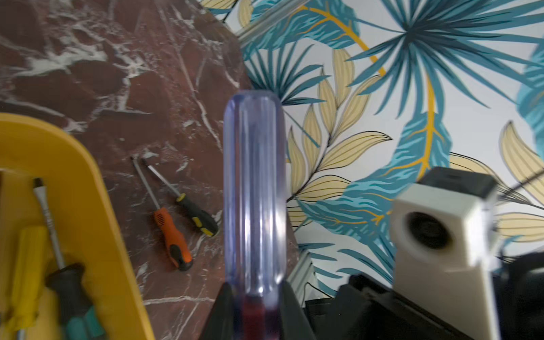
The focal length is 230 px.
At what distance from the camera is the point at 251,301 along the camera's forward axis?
0.073m

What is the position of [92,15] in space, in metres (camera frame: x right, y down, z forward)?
(-0.246, -0.199, 0.285)

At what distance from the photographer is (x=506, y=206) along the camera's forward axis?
0.582 meters

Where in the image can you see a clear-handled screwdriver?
[254, 187]

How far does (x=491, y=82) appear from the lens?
574 mm

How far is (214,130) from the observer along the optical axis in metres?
0.480

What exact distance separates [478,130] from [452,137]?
50 mm

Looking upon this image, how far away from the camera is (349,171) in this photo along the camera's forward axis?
71.2 centimetres

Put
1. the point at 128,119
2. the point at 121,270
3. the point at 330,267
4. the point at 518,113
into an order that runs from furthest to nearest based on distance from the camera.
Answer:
the point at 330,267, the point at 518,113, the point at 128,119, the point at 121,270

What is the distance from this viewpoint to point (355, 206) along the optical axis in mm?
712

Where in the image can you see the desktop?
(70,28)

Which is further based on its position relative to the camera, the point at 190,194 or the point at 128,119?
the point at 190,194

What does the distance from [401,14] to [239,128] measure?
774 millimetres

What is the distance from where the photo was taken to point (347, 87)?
698 mm

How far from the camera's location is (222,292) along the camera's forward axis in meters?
0.074

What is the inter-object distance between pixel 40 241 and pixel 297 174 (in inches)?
26.16

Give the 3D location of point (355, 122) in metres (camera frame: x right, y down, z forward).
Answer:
(0.244, -0.132, 0.695)

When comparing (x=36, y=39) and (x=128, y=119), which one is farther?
(x=128, y=119)

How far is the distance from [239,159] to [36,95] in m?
0.271
